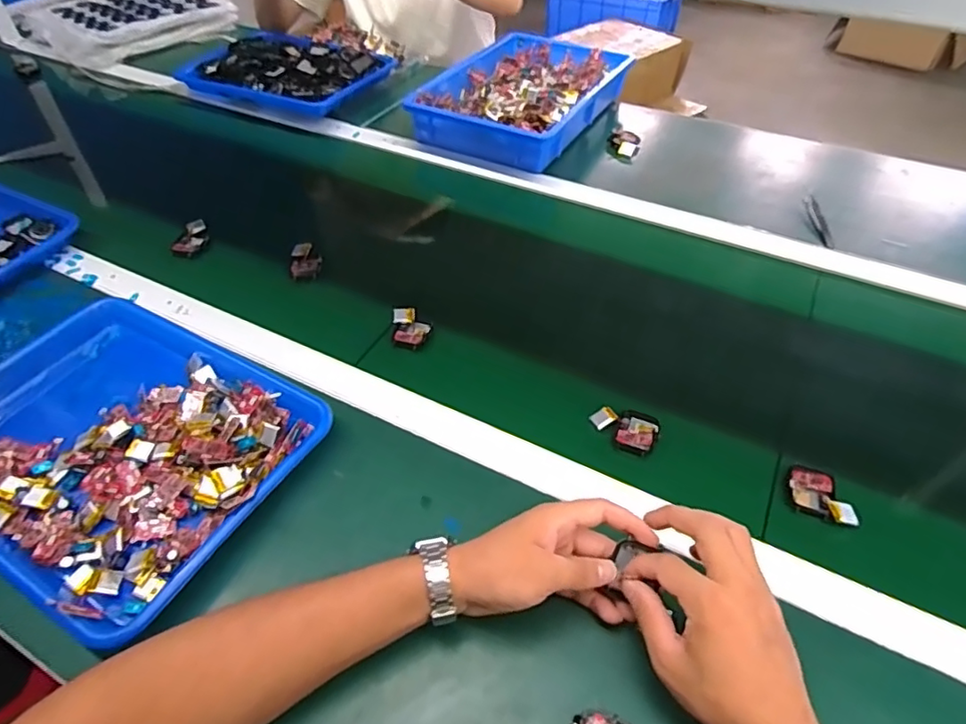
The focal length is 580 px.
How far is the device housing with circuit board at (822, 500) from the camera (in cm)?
49.5
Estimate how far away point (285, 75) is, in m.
1.017
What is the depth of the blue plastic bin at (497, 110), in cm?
95.0
